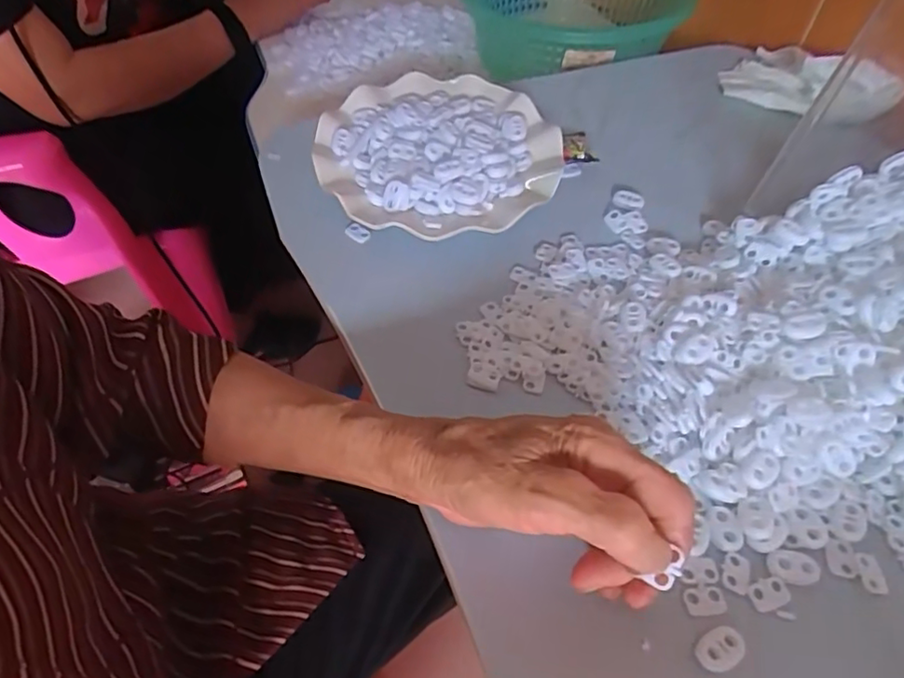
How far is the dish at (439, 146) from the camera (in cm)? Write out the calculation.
Opposite edges: (312, 154), (567, 162)
Real size ≈ 18.8 cm
Size in the image = sqrt((567 - 312)^2 + (162 - 154)^2) = 255 px
Focal length ≈ 610 px
Distance = focal length * real size / size in the image = 610 * 18.8 / 255 = 45.0 cm
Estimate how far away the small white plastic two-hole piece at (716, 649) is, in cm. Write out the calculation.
Opposite edges: (694, 650), (746, 650)
Real size ≈ 2.3 cm
Size in the image = 746 - 694 = 52 px
Distance = focal length * real size / size in the image = 610 * 2.3 / 52 = 27.0 cm
